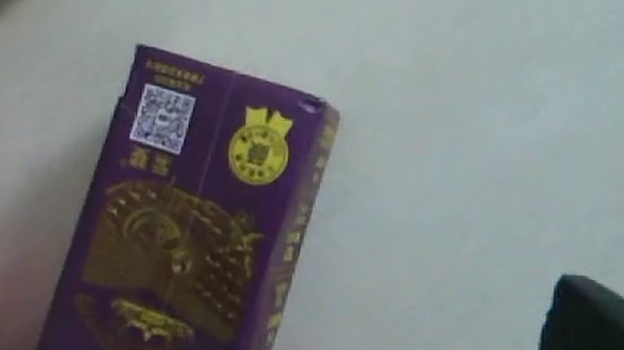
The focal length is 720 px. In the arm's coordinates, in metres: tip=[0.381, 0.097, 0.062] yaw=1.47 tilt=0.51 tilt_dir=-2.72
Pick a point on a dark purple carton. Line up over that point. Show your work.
Dark purple carton: pixel (187, 257)
Where the gripper would land: (329, 275)
Offset right in the image: about -0.026 m
Offset up in the image: about 0.006 m
Image right, in the arm's axes = (cos(yaw), sin(yaw)) = (cos(1.47), sin(1.47)) = (0.101, 0.995)
Image up, in the arm's axes = (-sin(yaw), cos(yaw)) = (-0.995, 0.101)
Move = offset right * image right + offset up * image up = -0.026 * (0.101, 0.995) + 0.006 * (-0.995, 0.101) = (-0.009, -0.025) m
New position = tip + move = (0.381, 0.097) + (-0.009, -0.025) = (0.372, 0.072) m
Length of the move = sqrt((-0.009)^2 + (-0.025)^2) = 0.027 m
Already lined up (within 0.02 m)? 0.027 >= 0.02, so no
